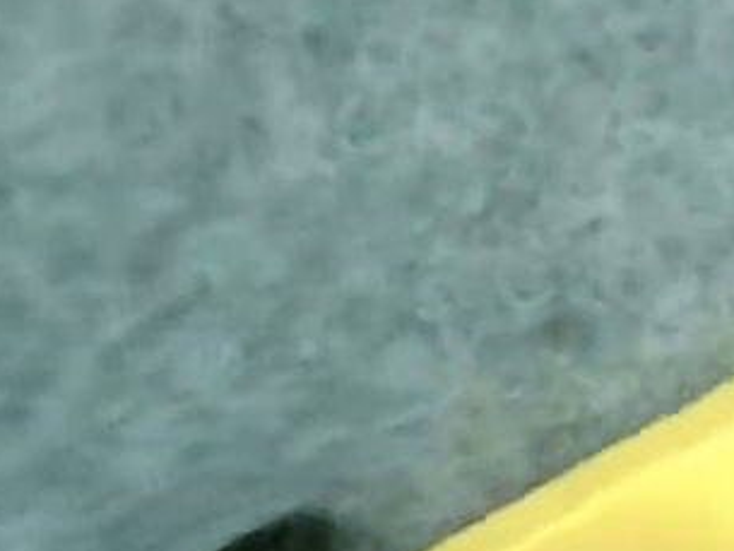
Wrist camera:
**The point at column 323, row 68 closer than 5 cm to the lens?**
no

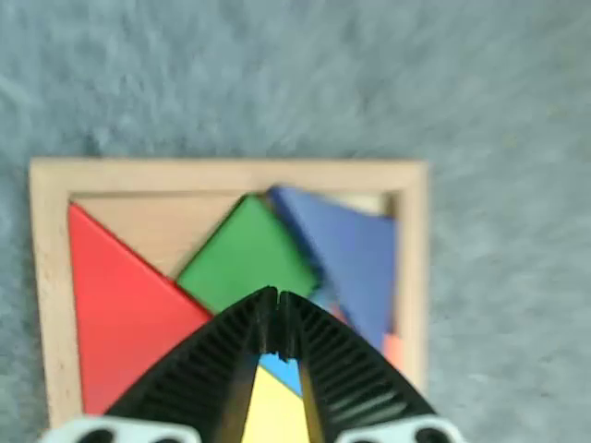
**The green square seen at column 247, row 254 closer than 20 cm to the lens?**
yes

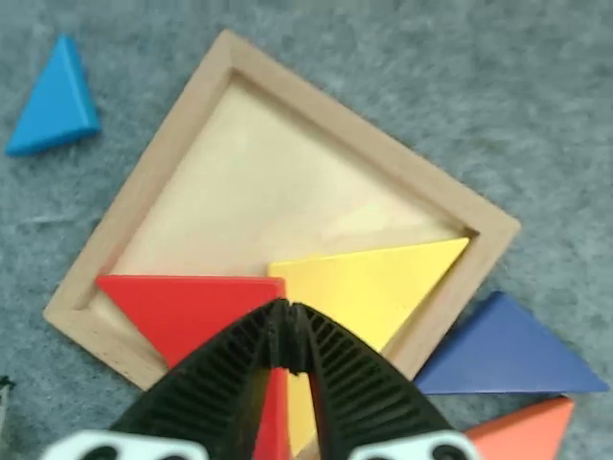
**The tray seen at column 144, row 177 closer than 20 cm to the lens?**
yes

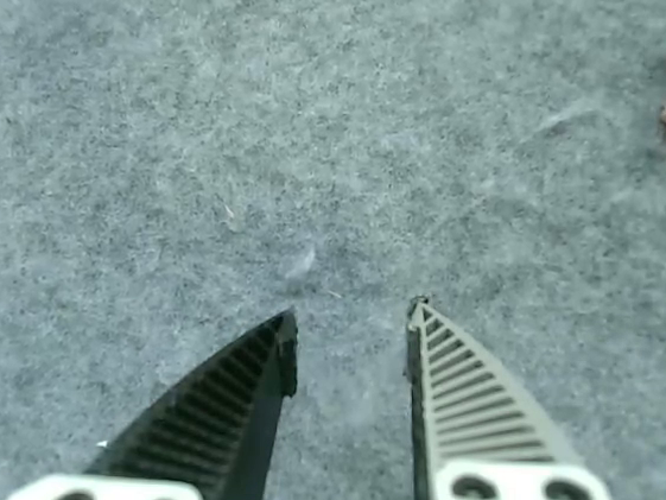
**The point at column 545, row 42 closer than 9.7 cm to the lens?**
no

